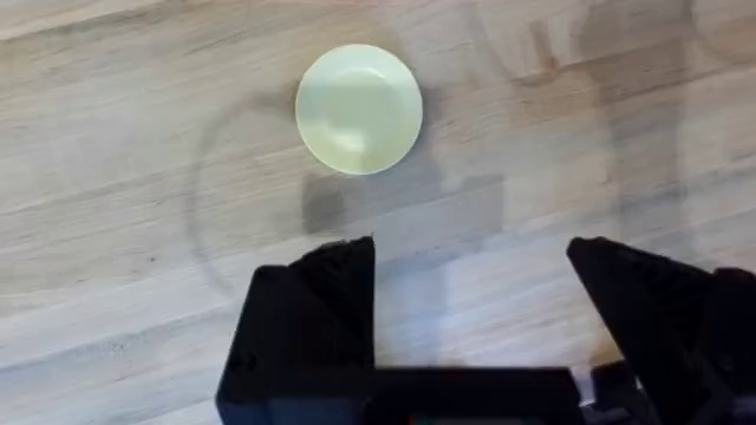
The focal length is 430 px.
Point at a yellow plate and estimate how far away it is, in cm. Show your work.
Position in the image: (358, 95)
Endpoints: (359, 45), (359, 174)
Size in the image = 174 - 45 = 129 px
Physical size ≈ 11.4 cm
Distance from the camera = focal length * physical size / size in the image = 430 * 11.4 / 129 = 38.0 cm
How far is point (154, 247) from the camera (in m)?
0.402
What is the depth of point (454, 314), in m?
0.441
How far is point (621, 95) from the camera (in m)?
0.417
